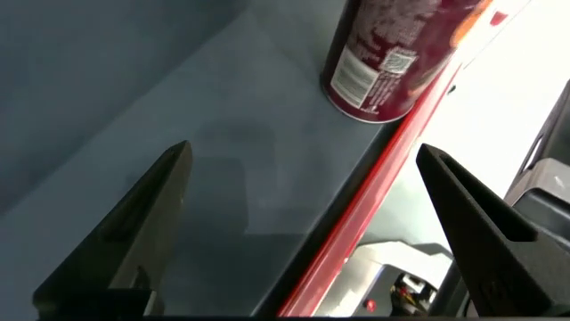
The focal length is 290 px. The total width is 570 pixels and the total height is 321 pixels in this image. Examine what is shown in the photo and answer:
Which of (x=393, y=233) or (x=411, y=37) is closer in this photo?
(x=411, y=37)

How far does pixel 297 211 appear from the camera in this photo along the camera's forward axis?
0.162m

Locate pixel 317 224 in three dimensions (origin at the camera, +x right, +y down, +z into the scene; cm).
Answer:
(1.8, 3.1, 16.1)

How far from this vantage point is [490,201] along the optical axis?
3.69 inches

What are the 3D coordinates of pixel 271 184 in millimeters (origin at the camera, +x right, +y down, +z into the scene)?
(-8, 9, 168)

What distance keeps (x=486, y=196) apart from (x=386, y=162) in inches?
3.61

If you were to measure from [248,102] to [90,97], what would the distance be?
98 mm

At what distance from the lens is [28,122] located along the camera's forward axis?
0.172 meters

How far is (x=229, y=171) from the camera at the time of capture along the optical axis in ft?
0.555

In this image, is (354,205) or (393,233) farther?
(393,233)

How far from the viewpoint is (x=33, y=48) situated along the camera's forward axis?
19.3 cm

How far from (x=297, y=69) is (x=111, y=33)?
0.132 m

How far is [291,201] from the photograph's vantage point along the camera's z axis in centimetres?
16.5

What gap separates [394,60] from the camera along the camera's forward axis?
0.145 m

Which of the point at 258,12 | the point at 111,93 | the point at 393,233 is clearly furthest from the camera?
the point at 393,233

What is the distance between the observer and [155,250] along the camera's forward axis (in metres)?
0.087

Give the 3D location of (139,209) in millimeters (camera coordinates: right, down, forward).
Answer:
(-44, 12, 88)

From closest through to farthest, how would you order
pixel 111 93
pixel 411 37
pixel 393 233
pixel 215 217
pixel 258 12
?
pixel 411 37 → pixel 215 217 → pixel 111 93 → pixel 258 12 → pixel 393 233

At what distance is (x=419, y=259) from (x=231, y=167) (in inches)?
33.86

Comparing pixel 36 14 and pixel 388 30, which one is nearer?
pixel 388 30

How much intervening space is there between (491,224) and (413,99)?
11.0 cm

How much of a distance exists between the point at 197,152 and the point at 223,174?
0.070ft

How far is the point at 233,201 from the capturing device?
0.533ft
